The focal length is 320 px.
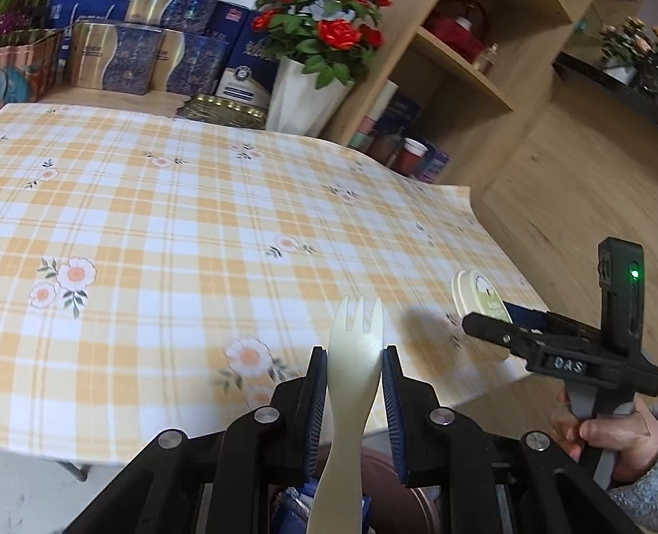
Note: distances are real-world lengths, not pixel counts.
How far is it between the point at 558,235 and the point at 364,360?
85.0 centimetres

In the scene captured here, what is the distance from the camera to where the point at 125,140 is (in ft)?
1.25

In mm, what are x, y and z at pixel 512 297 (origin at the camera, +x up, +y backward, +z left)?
(-62, -590, -381)

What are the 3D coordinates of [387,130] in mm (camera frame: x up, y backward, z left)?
(453, -984, -188)

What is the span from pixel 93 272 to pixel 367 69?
65.5cm

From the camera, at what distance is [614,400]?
160mm

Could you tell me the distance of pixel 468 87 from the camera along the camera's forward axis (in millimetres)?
855

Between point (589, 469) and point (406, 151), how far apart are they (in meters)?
0.82

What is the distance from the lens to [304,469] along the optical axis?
2.57 inches

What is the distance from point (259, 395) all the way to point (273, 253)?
17.1 centimetres

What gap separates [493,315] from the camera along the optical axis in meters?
0.24

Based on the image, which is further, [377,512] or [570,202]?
[570,202]

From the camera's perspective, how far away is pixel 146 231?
289 mm

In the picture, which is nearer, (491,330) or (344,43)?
(491,330)

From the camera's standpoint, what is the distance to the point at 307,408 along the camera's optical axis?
0.277ft

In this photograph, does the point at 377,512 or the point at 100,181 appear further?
the point at 377,512

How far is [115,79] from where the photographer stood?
52.5cm
